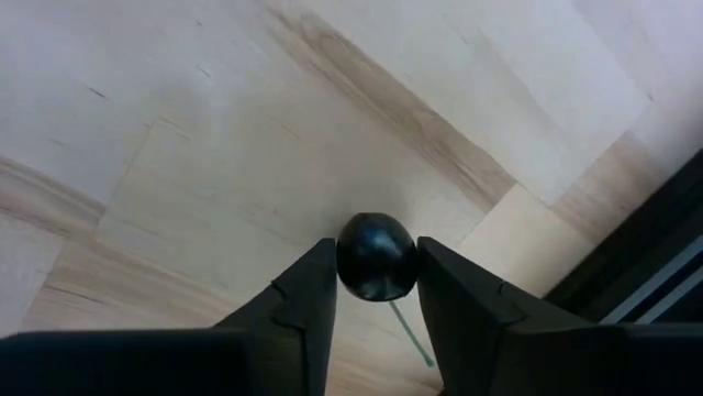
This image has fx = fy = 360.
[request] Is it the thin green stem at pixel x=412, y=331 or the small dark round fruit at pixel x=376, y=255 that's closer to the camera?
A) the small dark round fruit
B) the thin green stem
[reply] A)
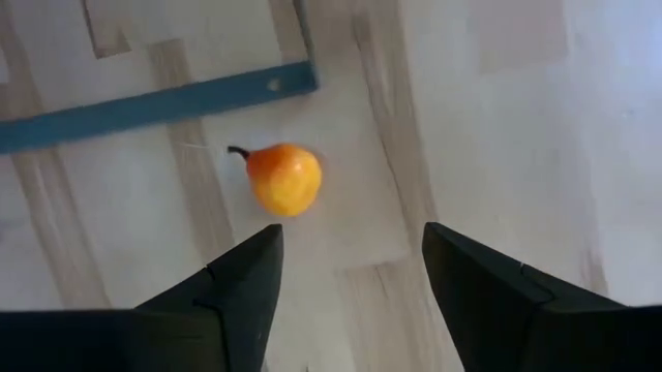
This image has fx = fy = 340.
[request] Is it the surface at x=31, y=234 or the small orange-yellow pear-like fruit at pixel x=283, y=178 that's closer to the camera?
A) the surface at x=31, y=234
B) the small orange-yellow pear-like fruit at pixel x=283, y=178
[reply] B)
